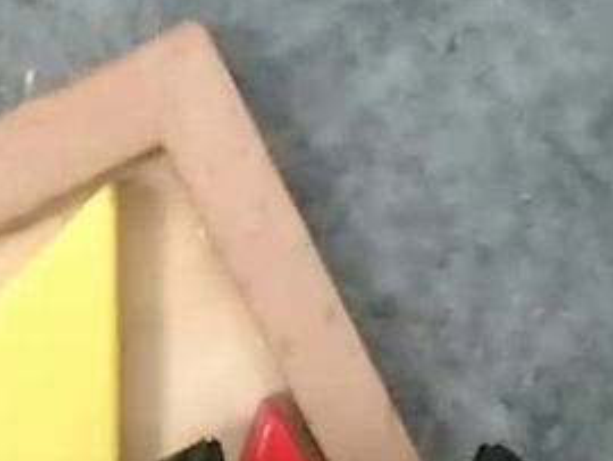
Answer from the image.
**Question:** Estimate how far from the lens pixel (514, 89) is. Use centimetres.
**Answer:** The camera is 12.5 centimetres from pixel (514, 89).

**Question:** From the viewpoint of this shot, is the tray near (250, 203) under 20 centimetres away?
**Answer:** Yes.

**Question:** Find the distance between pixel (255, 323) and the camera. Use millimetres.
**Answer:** That's 124 millimetres.

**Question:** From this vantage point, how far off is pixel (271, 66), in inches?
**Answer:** It's roughly 4.8 inches from the lens.

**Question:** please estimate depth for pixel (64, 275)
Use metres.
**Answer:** 0.116 metres from the camera.

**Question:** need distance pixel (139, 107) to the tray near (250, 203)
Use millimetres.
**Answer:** About 16 millimetres, straight-line.

